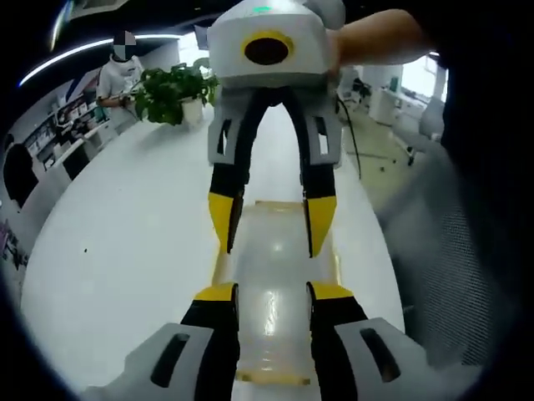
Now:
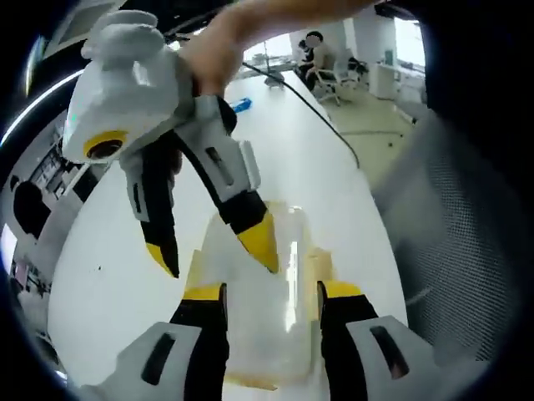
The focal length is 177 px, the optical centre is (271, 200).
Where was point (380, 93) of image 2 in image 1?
[380, 117]
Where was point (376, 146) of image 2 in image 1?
[369, 169]
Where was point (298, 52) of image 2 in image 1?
hidden
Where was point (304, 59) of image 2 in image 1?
hidden
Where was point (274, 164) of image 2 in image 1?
[285, 172]
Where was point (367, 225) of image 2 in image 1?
[371, 239]
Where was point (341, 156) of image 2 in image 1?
[348, 174]
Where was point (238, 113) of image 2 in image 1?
hidden
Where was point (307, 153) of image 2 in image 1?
hidden
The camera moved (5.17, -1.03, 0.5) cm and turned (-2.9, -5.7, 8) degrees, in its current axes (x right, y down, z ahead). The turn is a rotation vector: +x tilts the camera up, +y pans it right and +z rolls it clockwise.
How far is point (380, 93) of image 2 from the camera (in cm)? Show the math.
Match in image 1: (380, 117)
Lens distortion: too large to triangulate
Depth ≈ 249.3 cm
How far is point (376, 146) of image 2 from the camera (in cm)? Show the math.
Match in image 1: (369, 169)
Lens distortion: too large to triangulate
Depth ≈ 158.3 cm
